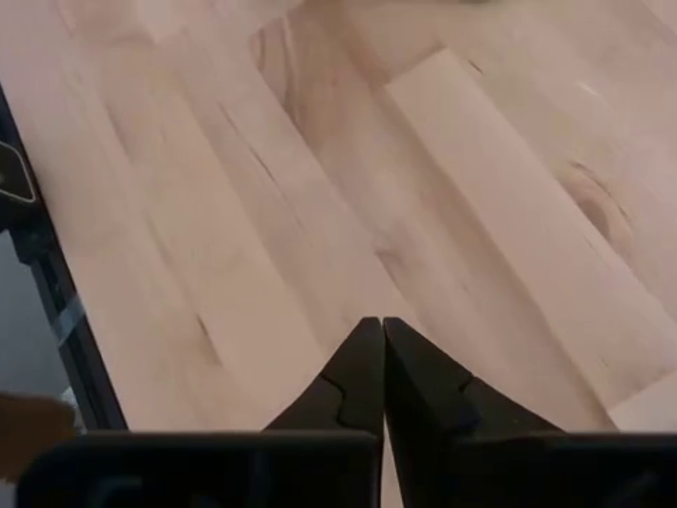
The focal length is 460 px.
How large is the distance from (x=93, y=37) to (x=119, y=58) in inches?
1.13

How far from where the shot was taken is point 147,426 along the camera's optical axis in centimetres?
22.0

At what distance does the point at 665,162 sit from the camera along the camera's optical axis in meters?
0.210

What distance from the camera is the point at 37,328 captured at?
3.835 feet

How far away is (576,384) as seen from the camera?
192mm

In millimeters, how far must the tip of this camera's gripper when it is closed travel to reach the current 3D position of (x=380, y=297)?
108

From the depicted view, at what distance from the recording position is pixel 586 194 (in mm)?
212

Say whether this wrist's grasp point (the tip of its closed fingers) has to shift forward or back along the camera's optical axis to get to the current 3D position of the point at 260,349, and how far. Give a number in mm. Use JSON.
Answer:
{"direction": "forward", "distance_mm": 112}

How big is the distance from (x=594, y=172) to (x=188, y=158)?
0.693 feet

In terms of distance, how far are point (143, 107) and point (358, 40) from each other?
13.4 centimetres

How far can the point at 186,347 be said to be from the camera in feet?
0.747

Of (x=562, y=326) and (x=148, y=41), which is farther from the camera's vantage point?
(x=148, y=41)

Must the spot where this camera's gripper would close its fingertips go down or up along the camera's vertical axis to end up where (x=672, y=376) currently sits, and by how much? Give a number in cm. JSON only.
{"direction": "down", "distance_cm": 3.1}

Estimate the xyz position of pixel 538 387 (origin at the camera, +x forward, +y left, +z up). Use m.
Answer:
(0.194, -0.086, -0.057)

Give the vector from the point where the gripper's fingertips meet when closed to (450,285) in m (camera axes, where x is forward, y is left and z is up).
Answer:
(0.103, -0.041, 0.005)

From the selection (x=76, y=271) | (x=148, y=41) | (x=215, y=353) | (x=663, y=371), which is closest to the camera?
(x=663, y=371)

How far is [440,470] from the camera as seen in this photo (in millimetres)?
64

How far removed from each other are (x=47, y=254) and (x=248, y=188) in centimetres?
12.4

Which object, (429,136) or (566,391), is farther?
(429,136)

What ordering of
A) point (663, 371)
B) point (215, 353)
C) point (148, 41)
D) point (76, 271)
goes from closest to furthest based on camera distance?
point (663, 371), point (215, 353), point (76, 271), point (148, 41)

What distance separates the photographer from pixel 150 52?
0.285 metres

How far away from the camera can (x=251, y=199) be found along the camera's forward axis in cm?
24.4

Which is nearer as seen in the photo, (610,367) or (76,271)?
(610,367)

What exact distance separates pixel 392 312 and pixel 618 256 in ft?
0.342

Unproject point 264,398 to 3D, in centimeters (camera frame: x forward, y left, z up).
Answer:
(21.4, 3.5, -6.8)

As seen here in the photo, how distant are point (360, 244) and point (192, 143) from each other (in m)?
0.116

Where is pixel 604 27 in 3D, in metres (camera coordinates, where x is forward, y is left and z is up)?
(0.233, -0.137, 0.117)
